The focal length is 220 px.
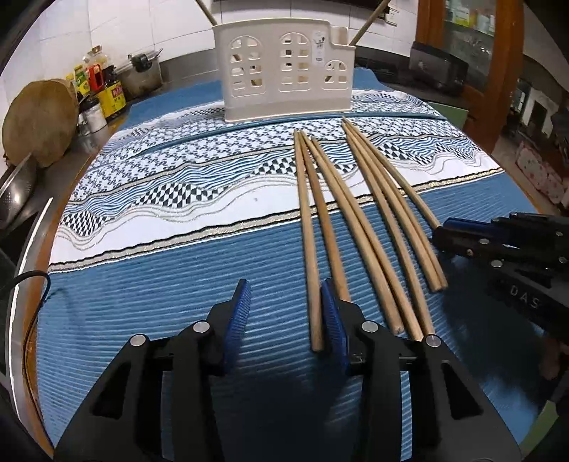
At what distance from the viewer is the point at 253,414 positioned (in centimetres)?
8.3

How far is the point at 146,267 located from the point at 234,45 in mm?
258

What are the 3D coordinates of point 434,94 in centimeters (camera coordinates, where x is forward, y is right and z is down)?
(68.1, 66.2, -61.1)

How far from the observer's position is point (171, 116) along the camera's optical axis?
0.32 metres

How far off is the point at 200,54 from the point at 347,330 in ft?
3.72

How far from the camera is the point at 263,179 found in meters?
0.20

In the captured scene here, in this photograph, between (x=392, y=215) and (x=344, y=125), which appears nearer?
(x=392, y=215)

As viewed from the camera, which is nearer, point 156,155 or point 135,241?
point 135,241

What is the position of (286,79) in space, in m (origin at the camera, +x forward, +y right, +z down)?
(0.237, -0.001, -0.196)

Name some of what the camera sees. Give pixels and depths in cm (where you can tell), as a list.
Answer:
- round wooden chopping block [38,120]
- cream holder [284,71]: 22.7 cm
- blue patterned cloth [142,284]: 12.9 cm
- black cable [36,273]

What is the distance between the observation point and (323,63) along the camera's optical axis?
22.7 cm

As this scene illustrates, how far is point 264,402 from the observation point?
0.287 feet

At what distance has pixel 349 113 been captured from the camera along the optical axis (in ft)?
0.95

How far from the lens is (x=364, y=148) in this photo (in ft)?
0.74

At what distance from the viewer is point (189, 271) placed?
5.39 inches

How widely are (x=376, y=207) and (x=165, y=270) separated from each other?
0.561ft

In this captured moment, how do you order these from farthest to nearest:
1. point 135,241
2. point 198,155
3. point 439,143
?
point 439,143 > point 198,155 > point 135,241

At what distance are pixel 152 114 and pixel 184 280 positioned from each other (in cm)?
41.6
